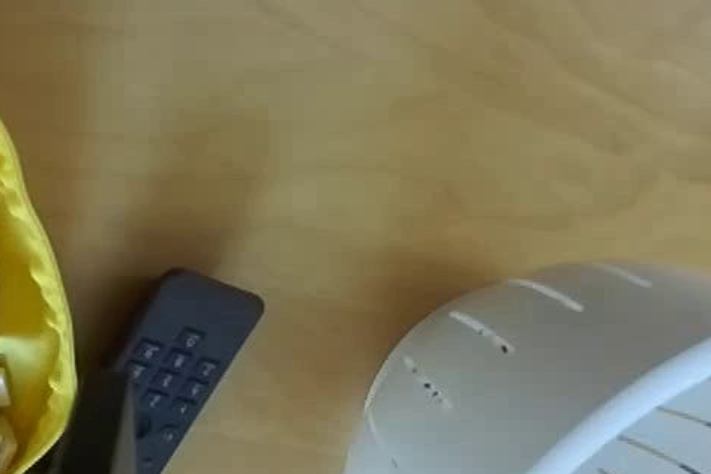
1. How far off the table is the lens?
36.1 centimeters.
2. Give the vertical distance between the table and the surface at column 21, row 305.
2.2 centimeters.
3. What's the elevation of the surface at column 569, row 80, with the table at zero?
0.0 centimeters.
